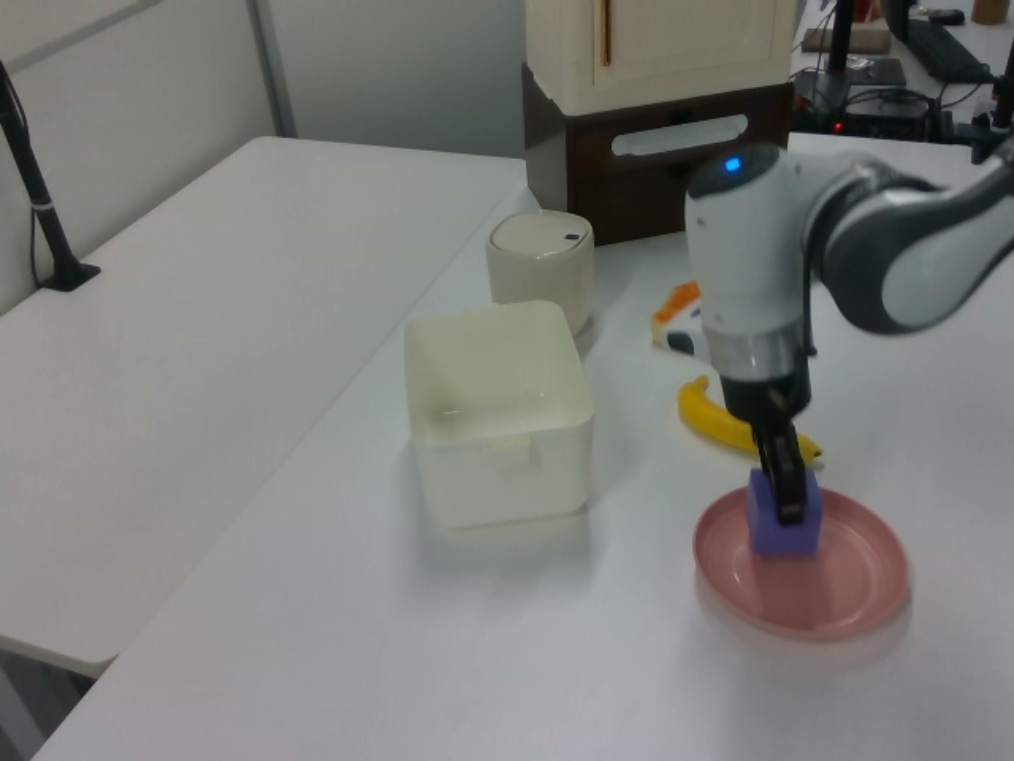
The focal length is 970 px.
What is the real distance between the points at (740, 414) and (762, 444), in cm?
4.5
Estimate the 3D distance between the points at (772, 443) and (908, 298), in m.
0.212
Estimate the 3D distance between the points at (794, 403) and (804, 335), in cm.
6.6
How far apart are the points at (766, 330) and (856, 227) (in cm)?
11.9
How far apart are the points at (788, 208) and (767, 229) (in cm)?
2.4
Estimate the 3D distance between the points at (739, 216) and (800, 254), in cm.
7.4
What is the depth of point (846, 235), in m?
0.685
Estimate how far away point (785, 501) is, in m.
0.856
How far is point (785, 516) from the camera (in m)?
0.885
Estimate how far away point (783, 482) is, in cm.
82.6
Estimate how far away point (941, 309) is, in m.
0.671
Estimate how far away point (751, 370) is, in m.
0.791
